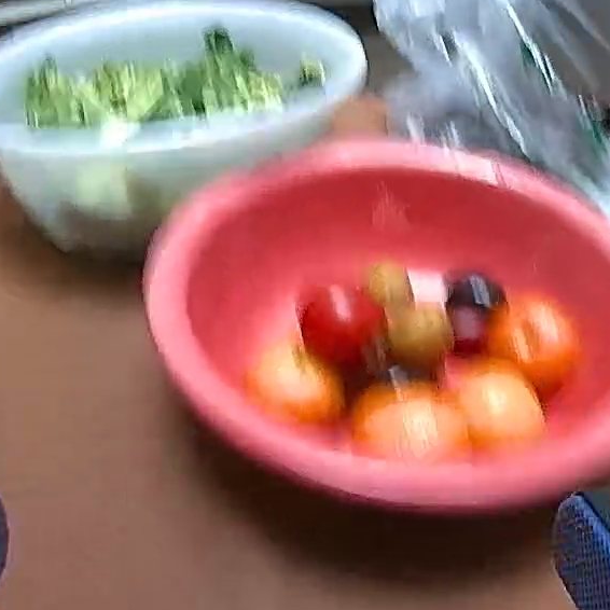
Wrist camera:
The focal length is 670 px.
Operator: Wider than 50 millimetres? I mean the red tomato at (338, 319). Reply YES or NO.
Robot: NO
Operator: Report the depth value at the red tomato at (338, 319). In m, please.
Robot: Its depth is about 0.235 metres.
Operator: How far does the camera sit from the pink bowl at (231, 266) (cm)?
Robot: Around 27.7 centimetres.
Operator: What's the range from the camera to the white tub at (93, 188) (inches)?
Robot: The depth is 11.5 inches.
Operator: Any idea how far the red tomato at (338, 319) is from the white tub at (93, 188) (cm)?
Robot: Roughly 13.4 centimetres in a straight line.
